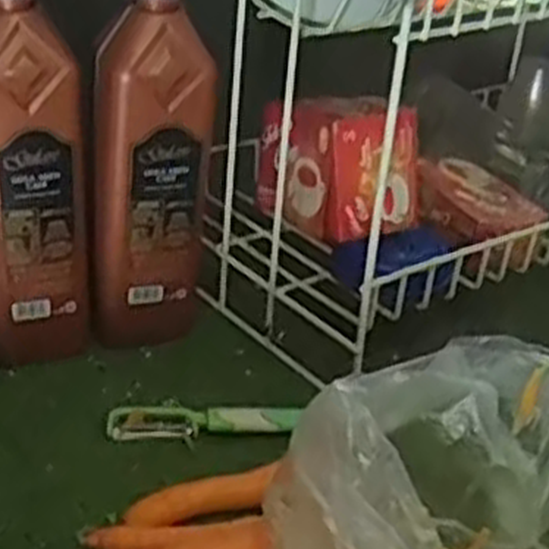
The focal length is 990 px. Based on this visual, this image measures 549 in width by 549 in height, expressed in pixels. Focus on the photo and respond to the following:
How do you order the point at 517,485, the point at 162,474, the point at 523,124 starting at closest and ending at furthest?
1. the point at 517,485
2. the point at 162,474
3. the point at 523,124

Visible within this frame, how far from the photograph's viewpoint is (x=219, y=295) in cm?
76.0

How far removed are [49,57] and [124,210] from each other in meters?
0.11

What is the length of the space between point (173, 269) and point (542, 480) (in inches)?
11.19

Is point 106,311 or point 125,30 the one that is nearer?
point 125,30

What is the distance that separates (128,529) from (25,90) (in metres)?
0.26

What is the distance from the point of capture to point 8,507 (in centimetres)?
54.9

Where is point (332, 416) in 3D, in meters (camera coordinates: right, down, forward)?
(0.027, 0.067, 0.467)

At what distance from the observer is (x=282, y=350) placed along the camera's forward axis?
0.71 m

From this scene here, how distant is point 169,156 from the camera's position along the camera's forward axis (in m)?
0.64

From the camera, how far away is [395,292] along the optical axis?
2.178 feet

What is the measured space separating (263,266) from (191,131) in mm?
126

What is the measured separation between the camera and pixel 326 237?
2.321 ft

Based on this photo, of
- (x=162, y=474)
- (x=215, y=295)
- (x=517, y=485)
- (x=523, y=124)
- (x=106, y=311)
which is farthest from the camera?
(x=523, y=124)

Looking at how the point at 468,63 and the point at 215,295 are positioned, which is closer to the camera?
the point at 215,295

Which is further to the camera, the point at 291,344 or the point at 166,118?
the point at 291,344

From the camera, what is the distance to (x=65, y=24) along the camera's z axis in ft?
4.39

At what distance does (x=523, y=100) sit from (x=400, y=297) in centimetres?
42.3

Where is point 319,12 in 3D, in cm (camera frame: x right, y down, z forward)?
(2.9, -17.0, 64.0)

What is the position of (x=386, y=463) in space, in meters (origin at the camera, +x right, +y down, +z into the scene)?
(0.051, 0.086, 0.452)

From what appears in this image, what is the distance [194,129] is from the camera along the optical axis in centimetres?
64.3

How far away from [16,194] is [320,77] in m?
0.39

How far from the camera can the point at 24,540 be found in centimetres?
52.6
